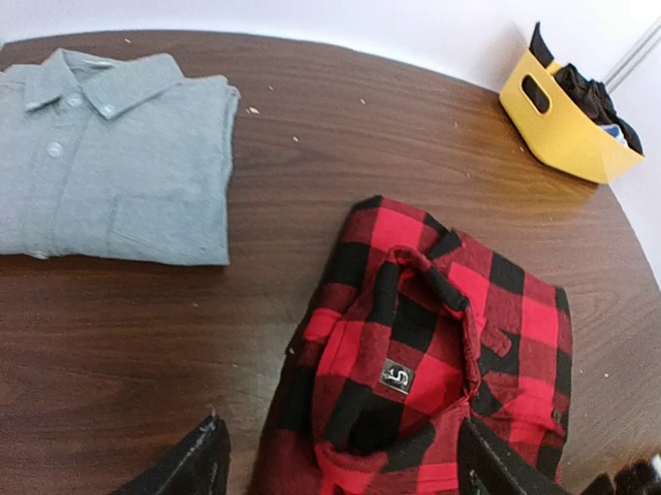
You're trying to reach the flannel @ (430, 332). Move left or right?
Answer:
right
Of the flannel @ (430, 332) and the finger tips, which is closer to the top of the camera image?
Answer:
the flannel @ (430, 332)
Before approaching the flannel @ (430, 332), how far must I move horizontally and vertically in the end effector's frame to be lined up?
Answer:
6.0 centimetres right, then 5.4 centimetres down
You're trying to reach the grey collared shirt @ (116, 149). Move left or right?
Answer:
left
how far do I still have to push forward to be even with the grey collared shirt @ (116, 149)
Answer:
around 16.0 centimetres
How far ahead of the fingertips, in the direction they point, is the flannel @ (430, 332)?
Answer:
around 12.5 centimetres
